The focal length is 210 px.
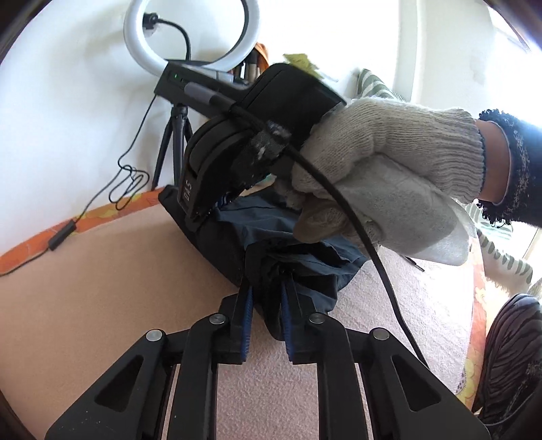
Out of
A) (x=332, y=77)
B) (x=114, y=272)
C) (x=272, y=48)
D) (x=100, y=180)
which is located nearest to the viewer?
(x=114, y=272)

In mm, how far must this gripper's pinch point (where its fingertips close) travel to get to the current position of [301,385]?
108

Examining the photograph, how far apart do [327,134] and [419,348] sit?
0.798 feet

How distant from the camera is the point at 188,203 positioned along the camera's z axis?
12.1cm

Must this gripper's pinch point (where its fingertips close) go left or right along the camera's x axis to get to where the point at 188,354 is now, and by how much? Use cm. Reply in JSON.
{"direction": "left", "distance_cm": 2.6}

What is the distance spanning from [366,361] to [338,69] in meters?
0.808

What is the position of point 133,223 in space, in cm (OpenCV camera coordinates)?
(-21.7, 0.1, 28.9)

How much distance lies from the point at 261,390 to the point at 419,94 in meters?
1.640

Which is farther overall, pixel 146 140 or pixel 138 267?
pixel 146 140

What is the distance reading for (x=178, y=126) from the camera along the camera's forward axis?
30.8 centimetres

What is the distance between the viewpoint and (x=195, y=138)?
0.283ft

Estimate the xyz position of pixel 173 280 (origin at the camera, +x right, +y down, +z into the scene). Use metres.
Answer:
(-0.107, 0.066, 0.216)

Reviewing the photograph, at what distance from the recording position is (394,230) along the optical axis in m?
0.099

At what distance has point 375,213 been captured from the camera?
0.322 feet

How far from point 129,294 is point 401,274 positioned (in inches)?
14.30

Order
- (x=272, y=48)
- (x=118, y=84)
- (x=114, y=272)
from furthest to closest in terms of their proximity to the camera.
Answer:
(x=272, y=48) > (x=118, y=84) > (x=114, y=272)

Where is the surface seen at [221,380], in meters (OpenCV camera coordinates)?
(-0.037, 0.131, 0.133)

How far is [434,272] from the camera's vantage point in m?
0.261

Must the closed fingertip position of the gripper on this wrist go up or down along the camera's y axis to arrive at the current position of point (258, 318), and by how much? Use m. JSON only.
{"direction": "down", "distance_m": 0.060}

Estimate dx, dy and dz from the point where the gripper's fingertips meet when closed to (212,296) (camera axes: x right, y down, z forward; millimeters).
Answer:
(-57, 44, 76)

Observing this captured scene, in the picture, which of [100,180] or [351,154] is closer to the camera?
[351,154]

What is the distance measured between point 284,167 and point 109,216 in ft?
1.150

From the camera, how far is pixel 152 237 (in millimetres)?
271

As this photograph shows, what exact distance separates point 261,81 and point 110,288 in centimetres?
25.5

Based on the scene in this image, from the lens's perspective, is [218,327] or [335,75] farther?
[335,75]

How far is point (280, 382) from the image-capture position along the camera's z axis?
137mm

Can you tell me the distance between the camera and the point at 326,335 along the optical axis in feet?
0.217
